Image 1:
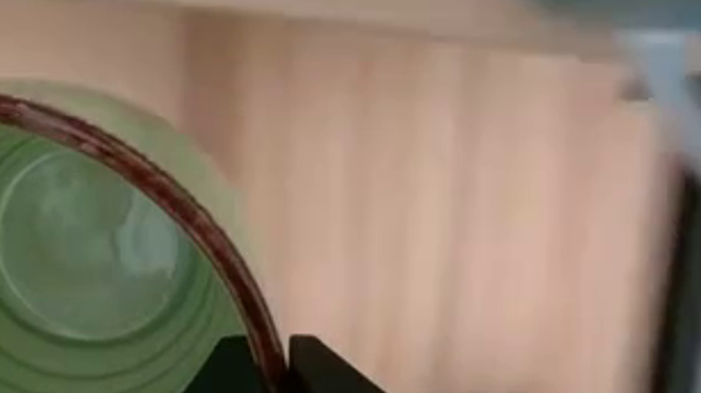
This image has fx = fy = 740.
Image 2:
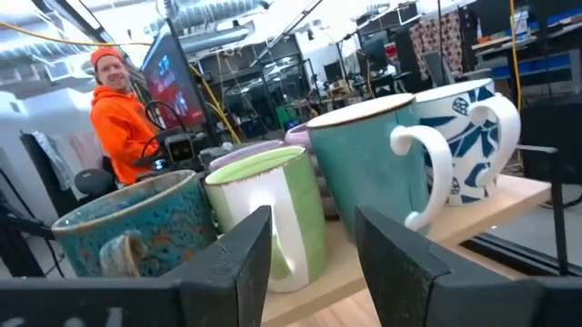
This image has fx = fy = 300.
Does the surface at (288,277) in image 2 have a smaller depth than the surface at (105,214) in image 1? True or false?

false

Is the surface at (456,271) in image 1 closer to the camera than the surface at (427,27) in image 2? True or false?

true

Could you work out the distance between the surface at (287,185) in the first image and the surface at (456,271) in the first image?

about 4.1 inches

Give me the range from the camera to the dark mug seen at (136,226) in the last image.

about 7.1 inches

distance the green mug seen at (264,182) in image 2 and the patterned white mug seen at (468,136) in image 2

about 7.5 inches

